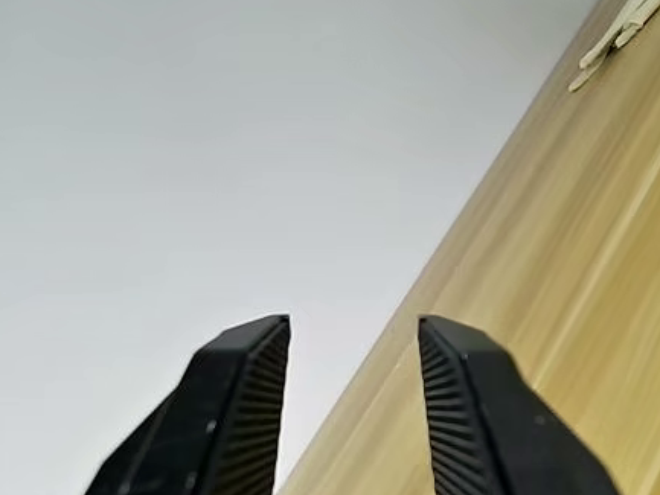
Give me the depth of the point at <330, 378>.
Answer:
647 millimetres.
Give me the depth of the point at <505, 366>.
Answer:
70 millimetres.
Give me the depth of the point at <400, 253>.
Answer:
701 millimetres.
